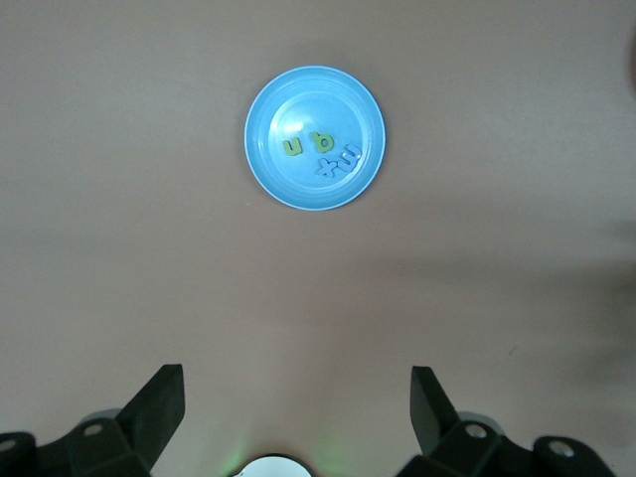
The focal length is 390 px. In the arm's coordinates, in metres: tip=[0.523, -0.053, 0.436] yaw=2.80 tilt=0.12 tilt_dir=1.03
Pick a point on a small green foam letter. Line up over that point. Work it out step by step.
Small green foam letter: at (323, 141)
Where the gripper would land: (321, 224)
Gap right in the picture ≈ 0.007 m
Gap up in the picture ≈ 0.123 m
Picture right, in the arm's axes = (cos(yaw), sin(yaw)) = (cos(2.80), sin(2.80)) = (-0.942, 0.335)
Picture up, in the arm's axes = (-sin(yaw), cos(yaw)) = (-0.335, -0.942)
Move = gap right × picture right + gap up × picture up = 0.007 × (-0.942, 0.335) + 0.123 × (-0.335, -0.942) = (-0.048, -0.114) m
New position = tip + move = (0.523, -0.053) + (-0.048, -0.114) = (0.475, -0.167) m
Distance to move = √((-0.048)² + (-0.114)²) = 0.124 m
Lined up before the move (within 0.02 m)? 0.124 ≥ 0.02, so no
